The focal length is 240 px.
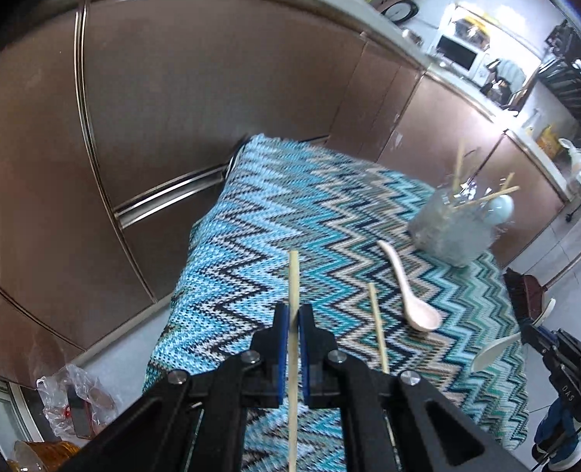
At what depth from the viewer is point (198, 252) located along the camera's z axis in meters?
0.252

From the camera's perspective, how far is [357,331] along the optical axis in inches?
9.13

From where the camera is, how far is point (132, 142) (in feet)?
0.820

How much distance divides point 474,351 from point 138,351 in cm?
77.7

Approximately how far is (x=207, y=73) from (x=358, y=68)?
1.348 feet

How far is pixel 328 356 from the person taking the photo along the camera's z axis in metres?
0.072

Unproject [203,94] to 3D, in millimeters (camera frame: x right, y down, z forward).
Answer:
(-126, -207, 283)

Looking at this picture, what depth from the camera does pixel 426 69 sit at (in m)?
0.731

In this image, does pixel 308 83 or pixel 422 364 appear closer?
pixel 422 364

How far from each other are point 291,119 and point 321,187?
207 mm

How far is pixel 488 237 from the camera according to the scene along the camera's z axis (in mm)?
274

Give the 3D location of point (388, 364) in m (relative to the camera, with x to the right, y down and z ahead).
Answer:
(0.106, 0.137, 0.213)

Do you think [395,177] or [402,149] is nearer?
[395,177]

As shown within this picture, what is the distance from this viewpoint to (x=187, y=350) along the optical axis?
0.590 ft

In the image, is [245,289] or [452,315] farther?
[452,315]

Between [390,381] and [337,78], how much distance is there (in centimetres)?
58.6

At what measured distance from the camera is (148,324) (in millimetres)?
572
